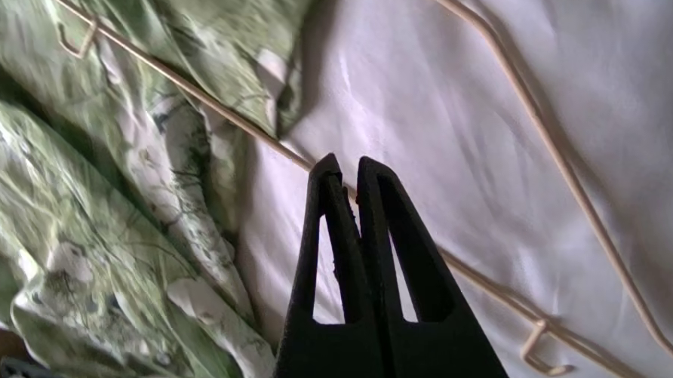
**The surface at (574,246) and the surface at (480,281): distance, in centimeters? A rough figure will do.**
approx 5 centimeters

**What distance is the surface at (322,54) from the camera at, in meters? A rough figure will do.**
Looks like 0.21 meters.

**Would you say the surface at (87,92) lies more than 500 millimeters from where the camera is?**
no

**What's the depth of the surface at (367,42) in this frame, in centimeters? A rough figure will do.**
20 centimeters.

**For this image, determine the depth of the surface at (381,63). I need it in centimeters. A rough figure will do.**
Looks like 20 centimeters.

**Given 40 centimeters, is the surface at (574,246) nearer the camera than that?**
yes

